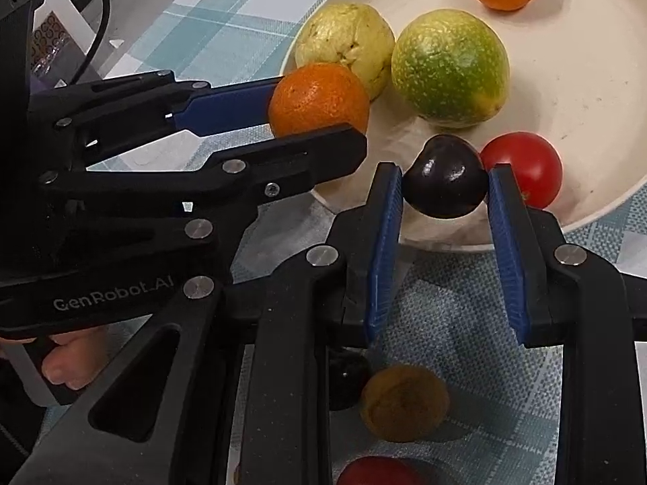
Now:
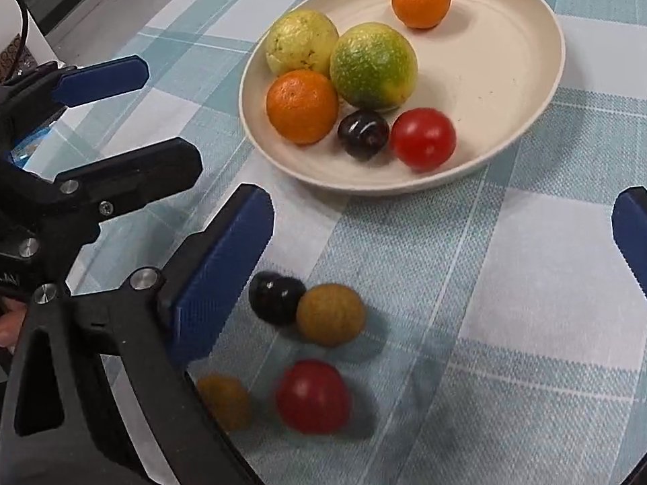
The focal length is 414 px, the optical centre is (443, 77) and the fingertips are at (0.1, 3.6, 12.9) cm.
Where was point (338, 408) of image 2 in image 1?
out of view
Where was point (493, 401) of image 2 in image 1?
out of view
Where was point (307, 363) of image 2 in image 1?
[372, 461]
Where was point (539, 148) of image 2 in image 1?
out of view
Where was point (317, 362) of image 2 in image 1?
[387, 460]
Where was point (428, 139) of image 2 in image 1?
[530, 179]
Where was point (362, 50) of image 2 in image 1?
[441, 49]
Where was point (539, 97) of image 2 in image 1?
out of view
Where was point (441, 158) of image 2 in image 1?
[546, 198]
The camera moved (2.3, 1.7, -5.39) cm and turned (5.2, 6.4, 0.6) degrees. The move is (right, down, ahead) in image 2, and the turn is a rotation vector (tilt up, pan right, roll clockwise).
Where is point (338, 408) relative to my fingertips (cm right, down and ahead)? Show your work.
Same point in image 1: out of view, so can't triangulate
Depth by eye ≈ 10.8 cm
Right of the camera ≈ -3.7 cm
Down from the camera ≈ 11.7 cm
From the fingertips = (right, down, depth) - fingertips = (-3.7, 11.7, 10.8) - (0.1, 3.6, 12.9) = (-3.8, 8.1, -2.1) cm
Would the fingertips close on that exact spot? no
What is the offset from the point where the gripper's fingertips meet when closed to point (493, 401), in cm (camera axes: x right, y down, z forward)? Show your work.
Same point in image 1: out of view, so can't triangulate
Depth by eye ≈ 12.1 cm
Right of the camera ≈ 1.9 cm
Down from the camera ≈ 12.3 cm
From the fingertips = (right, down, depth) - fingertips = (1.9, 12.3, 12.1) - (0.1, 3.6, 12.9) = (1.8, 8.7, -0.8) cm
Would the fingertips close on that exact spot? no
